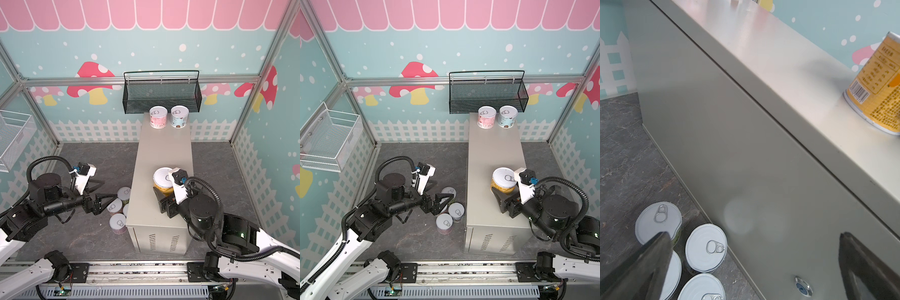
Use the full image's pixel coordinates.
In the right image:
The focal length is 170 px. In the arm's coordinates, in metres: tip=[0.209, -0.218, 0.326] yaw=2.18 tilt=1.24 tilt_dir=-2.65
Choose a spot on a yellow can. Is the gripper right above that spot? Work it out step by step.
Yellow can: pixel (896, 84)
Where the gripper would land: (701, 292)
Offset right in the image: about 0.108 m
Offset up in the image: about 0.106 m
Image right, in the arm's axes = (cos(yaw), sin(yaw)) = (cos(2.18), sin(2.18)) = (-0.572, 0.820)
Image up, in the arm's axes = (-sin(yaw), cos(yaw)) = (-0.820, -0.572)
Move = offset right * image right + offset up * image up = 0.108 * (-0.572, 0.820) + 0.106 * (-0.820, -0.572) = (-0.149, 0.028) m
New position = tip + move = (0.209, -0.218) + (-0.149, 0.028) = (0.060, -0.190) m
Length of the move = sqrt((-0.149)^2 + 0.028^2) = 0.152 m
Lined up (within 0.02 m)? 0.152 >= 0.02, so no
